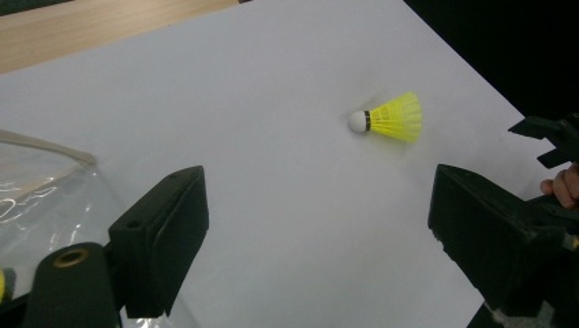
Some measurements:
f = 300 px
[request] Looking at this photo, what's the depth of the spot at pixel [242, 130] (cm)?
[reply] It's roughly 34.8 centimeters from the lens.
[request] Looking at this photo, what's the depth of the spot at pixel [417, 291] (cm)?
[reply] It's roughly 32.0 centimeters from the lens.
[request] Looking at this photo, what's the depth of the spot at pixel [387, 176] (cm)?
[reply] It's roughly 37.1 centimeters from the lens.
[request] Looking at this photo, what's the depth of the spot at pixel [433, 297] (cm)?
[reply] It's roughly 32.2 centimeters from the lens.
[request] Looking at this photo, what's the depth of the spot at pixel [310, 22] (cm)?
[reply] It's roughly 45.2 centimeters from the lens.
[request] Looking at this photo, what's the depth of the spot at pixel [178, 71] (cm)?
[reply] It's roughly 35.8 centimeters from the lens.
